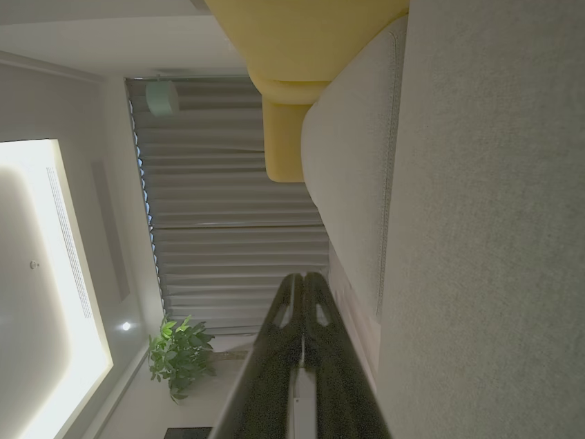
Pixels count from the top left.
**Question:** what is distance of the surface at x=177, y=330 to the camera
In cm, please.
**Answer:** 351

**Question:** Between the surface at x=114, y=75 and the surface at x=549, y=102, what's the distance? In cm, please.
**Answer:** 390

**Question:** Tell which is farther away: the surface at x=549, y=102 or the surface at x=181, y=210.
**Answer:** surface at x=181, y=210

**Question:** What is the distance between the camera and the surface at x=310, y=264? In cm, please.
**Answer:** 398

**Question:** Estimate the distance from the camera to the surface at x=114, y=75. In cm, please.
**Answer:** 337

